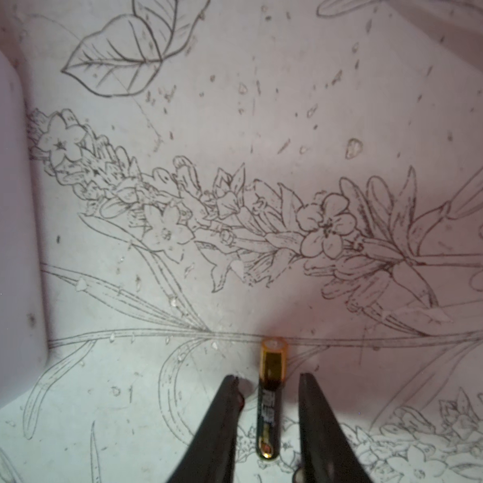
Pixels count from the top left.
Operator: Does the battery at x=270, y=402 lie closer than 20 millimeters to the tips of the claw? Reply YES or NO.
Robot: YES.
